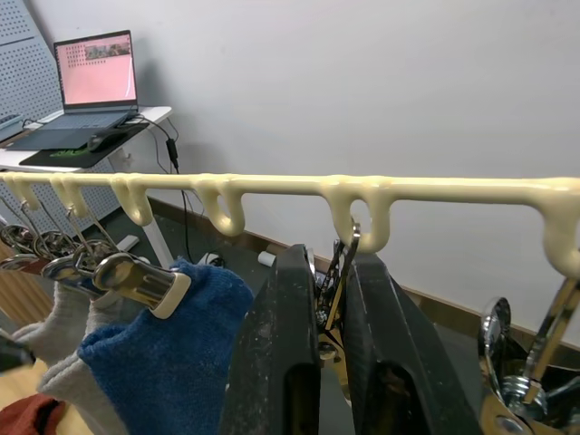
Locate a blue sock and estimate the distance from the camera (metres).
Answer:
(159, 349), 0.148 metres

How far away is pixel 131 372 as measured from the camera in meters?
0.154

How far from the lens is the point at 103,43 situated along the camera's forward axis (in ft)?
3.564

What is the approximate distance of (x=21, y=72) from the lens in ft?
4.227

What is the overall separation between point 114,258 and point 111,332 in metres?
0.054

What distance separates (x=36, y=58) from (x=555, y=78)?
1.632 m

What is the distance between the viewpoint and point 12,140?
1.078 m

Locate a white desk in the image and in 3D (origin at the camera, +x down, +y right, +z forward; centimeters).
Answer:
(157, 114), at (-29.9, -39.7, 104.8)

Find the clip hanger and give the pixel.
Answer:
(381, 190)

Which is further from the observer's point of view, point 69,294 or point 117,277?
point 69,294

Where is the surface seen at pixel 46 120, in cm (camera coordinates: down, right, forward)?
(-32.0, -82.1, 117.6)

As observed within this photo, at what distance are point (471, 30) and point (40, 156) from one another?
1067 millimetres

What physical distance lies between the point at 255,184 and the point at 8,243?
0.151 m

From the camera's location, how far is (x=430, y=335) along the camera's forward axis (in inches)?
2.60

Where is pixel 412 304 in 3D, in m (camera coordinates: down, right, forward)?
(0.018, 0.025, 0.072)

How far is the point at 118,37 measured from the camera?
106.1 centimetres

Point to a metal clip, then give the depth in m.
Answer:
[333, 273], 0.085 m

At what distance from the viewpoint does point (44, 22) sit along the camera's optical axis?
1.325 metres

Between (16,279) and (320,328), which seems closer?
(320,328)

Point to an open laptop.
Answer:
[91, 78]

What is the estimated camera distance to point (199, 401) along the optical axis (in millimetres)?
161

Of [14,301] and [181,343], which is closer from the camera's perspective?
[181,343]
